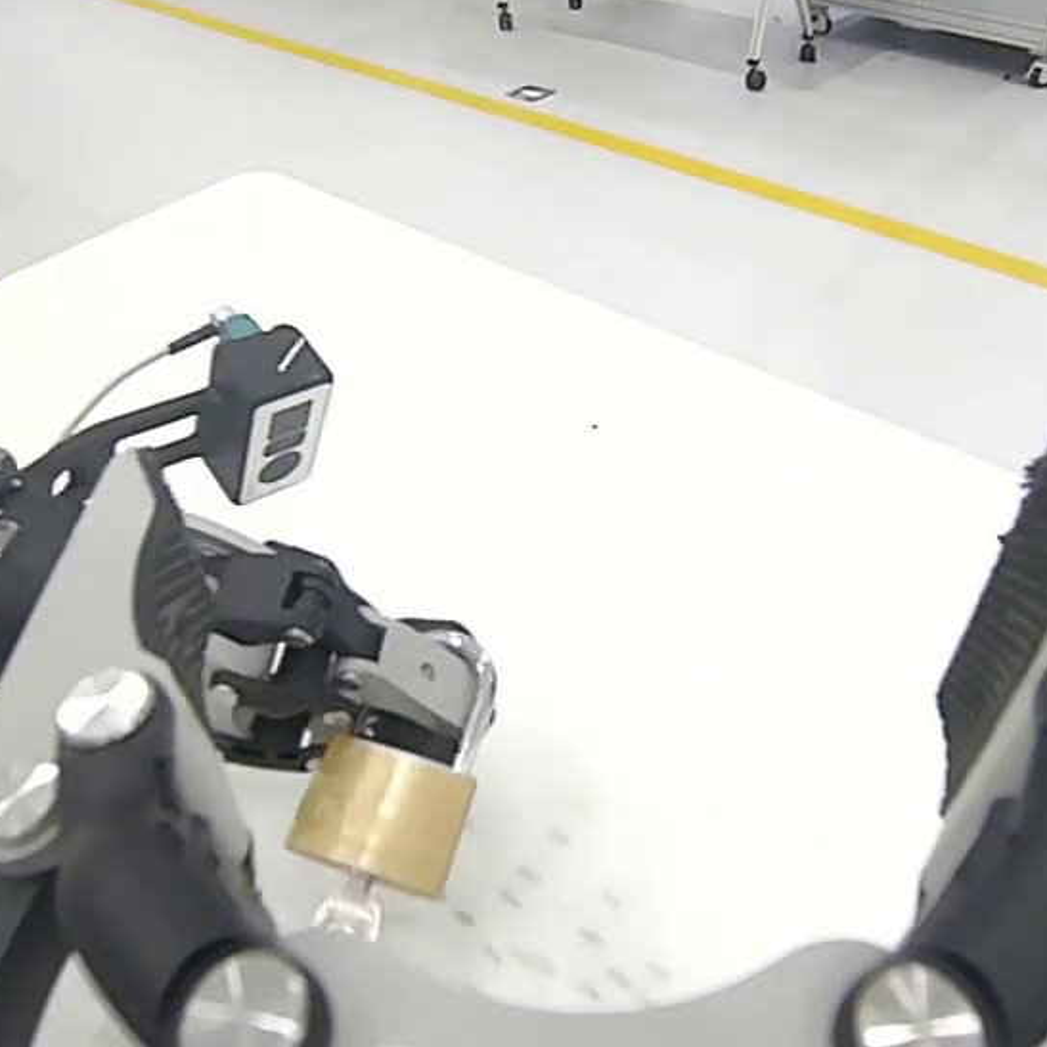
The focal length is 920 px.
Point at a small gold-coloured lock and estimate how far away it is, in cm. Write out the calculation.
Location: (379, 812)
Endpoints: (307, 790), (457, 840)
Size in the image = √((457 − 307)² + (840 − 790)²) = 158 px
Physical size ≈ 4.3 cm
Distance = focal length × physical size ÷ size in the image = 920 × 4.3 ÷ 158 = 25.0 cm
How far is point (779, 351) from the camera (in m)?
1.86
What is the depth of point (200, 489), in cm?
45.7
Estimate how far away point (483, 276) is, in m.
0.60
